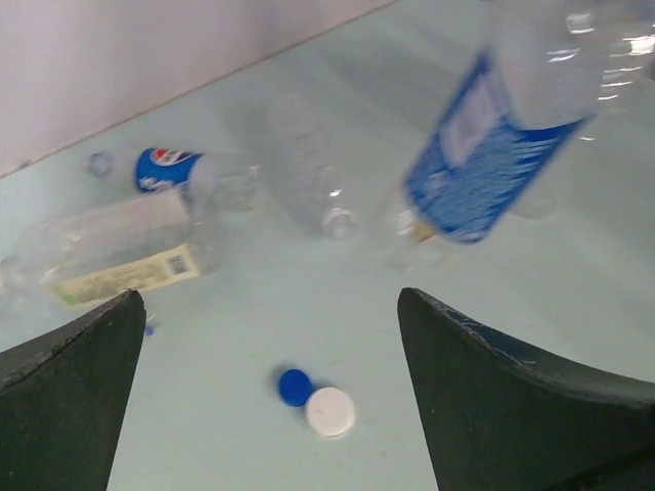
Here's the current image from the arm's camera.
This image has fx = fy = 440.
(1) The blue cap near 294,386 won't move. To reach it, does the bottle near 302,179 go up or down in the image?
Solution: down
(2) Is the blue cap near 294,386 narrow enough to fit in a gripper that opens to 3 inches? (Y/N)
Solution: Y
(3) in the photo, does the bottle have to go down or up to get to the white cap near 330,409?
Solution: down
